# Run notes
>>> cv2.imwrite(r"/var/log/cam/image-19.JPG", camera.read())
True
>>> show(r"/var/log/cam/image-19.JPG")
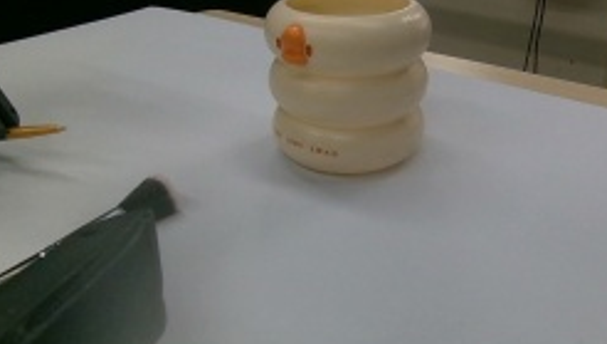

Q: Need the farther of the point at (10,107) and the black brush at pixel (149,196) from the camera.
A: the point at (10,107)
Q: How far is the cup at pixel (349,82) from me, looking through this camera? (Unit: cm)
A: roughly 31.0 cm
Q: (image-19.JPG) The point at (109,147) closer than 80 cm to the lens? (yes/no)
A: yes
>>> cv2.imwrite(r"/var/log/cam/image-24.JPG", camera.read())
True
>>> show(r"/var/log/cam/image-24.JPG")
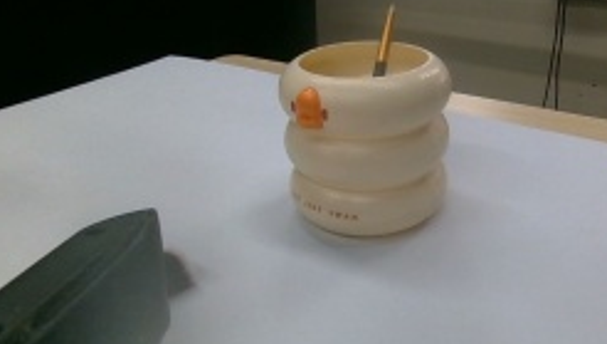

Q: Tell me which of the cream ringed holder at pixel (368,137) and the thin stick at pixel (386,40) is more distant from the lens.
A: the thin stick
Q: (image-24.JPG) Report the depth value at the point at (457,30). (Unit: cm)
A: roughly 160.2 cm
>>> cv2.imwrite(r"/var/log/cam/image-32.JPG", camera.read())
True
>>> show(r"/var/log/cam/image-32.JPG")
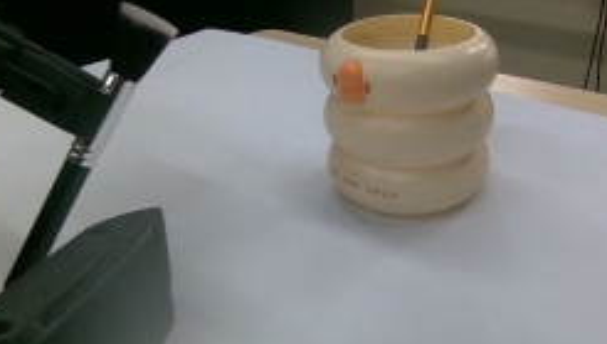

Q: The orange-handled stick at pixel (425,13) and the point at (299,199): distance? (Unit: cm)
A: roughly 14.1 cm
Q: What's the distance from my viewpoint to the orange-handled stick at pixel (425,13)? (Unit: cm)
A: roughly 33.1 cm
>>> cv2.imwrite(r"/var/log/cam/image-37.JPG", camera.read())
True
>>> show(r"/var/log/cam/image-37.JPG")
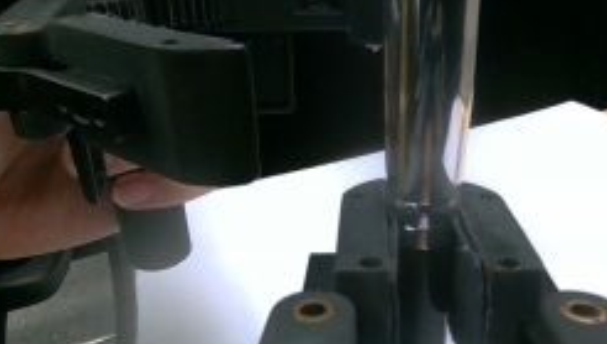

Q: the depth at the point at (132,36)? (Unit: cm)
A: roughly 9.7 cm
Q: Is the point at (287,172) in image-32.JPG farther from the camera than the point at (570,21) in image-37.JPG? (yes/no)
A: no
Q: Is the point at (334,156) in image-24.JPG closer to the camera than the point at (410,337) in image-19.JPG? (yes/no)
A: no
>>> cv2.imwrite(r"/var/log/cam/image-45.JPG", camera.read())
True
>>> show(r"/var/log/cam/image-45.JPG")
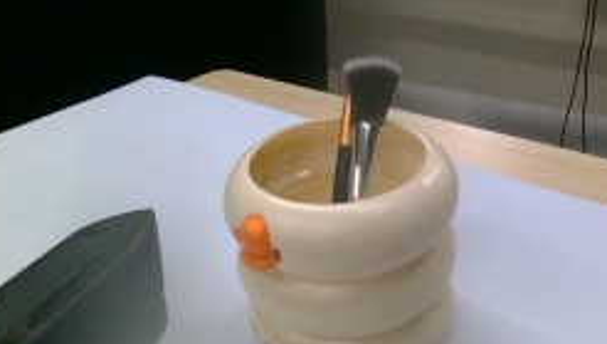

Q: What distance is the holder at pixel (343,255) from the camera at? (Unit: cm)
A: roughly 20.0 cm
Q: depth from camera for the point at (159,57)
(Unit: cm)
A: roughly 134.9 cm
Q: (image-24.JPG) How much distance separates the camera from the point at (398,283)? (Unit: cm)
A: roughly 28.6 cm
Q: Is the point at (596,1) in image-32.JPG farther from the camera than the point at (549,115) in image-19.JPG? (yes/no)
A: yes
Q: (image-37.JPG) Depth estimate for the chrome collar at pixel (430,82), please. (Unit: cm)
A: roughly 7.4 cm
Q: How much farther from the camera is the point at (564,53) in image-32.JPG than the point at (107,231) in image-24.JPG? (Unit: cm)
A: 137.2 cm
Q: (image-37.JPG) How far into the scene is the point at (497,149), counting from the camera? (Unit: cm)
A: roughly 52.6 cm
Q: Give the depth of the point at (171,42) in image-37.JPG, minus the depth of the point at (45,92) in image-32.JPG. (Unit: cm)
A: -15.1 cm
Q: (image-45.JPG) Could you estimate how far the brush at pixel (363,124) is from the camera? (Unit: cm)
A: roughly 25.4 cm
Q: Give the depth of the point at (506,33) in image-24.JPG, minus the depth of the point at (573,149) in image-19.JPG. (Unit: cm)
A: 114.7 cm
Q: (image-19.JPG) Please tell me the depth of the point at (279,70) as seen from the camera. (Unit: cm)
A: roughly 33.2 cm
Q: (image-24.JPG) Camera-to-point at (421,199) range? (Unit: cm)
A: roughly 31.8 cm
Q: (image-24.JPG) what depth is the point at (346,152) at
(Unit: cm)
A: roughly 29.8 cm
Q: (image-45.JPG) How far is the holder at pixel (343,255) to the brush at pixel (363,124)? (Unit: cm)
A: roughly 7.7 cm
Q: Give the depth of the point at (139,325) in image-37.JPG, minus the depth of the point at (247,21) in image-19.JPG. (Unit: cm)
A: -36.9 cm
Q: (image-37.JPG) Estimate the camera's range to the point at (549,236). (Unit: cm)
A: roughly 38.7 cm
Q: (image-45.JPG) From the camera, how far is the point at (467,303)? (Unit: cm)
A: roughly 27.9 cm
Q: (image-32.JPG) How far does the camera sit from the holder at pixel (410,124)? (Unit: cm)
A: roughly 28.3 cm
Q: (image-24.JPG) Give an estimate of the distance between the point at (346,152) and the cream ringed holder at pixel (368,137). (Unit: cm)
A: roughly 1.5 cm
